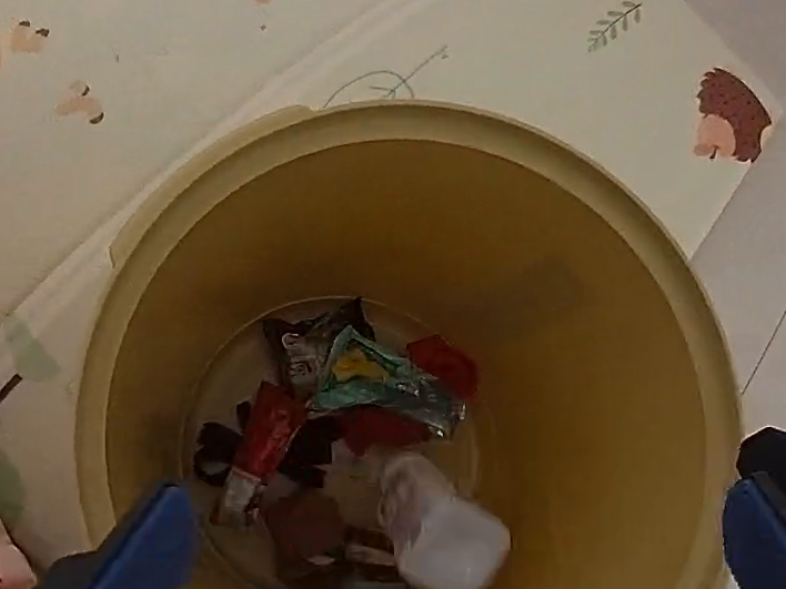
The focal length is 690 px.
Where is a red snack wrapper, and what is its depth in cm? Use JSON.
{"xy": [429, 354], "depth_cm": 50.9}
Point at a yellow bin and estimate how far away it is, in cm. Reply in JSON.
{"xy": [459, 220], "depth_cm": 36.9}
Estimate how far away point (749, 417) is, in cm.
66.8
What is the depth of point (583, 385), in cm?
40.5
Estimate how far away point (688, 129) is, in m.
0.712
